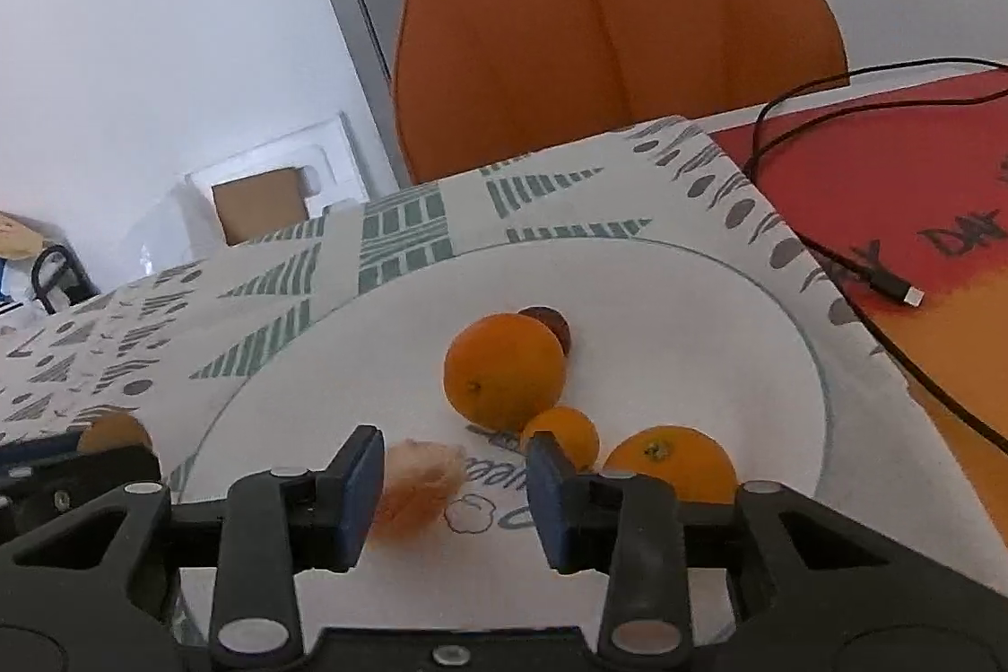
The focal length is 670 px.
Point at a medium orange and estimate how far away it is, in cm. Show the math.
Pixel: (504, 369)
Opposite edges: (455, 409), (551, 334)
Size in pixels = sqrt((551 - 455)**2 + (409 - 334)**2) = 122 px
True size ~ 4.2 cm
Distance = focal length * true size / size in pixels = 670 * 4.2 / 122 = 23.1 cm
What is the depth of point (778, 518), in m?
0.078
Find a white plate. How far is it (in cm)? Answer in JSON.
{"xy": [679, 336], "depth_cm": 22.1}
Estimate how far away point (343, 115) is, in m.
1.637
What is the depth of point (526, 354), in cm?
21.9
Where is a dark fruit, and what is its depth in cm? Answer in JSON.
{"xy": [544, 316], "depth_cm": 24.6}
